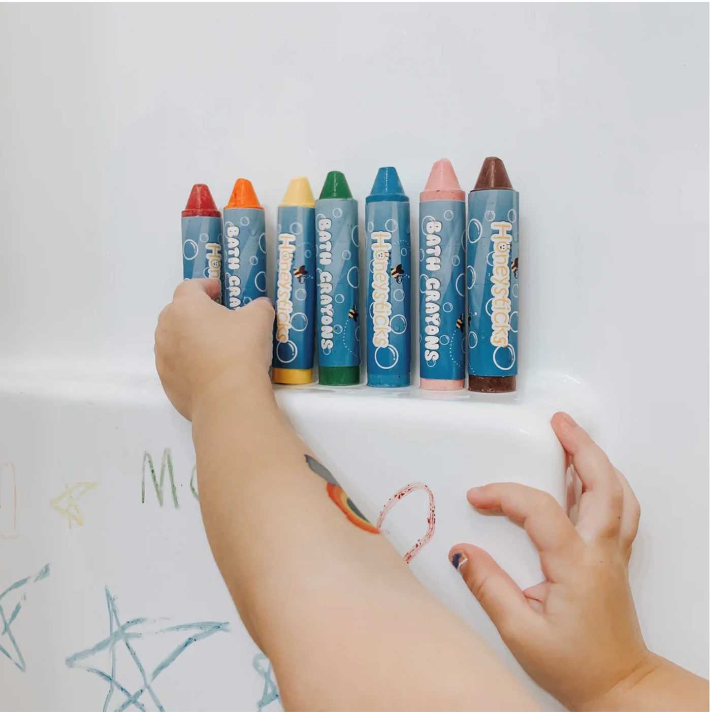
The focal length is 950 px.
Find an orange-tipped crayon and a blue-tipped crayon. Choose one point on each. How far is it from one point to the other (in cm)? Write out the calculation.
Orange-tipped crayon: at (244, 246), depth: about 42.2 cm
Blue-tipped crayon: at (388, 282), depth: about 40.5 cm
Offset in the image plane: about 6.6 cm
Depth offset = 42.2 - 40.5 = 1.7 cm
Straight-line distance = sqrt(offset in the image plane^2 + depth offset^2) = sqrt(6.6^2 + 1.7^2) = 6.8 cm
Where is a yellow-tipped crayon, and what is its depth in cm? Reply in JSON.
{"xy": [295, 287], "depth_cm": 41.8}
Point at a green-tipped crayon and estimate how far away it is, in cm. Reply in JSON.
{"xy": [336, 282], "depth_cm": 41.1}
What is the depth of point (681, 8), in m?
0.393
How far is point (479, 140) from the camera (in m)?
0.418
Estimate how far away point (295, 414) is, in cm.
39.3
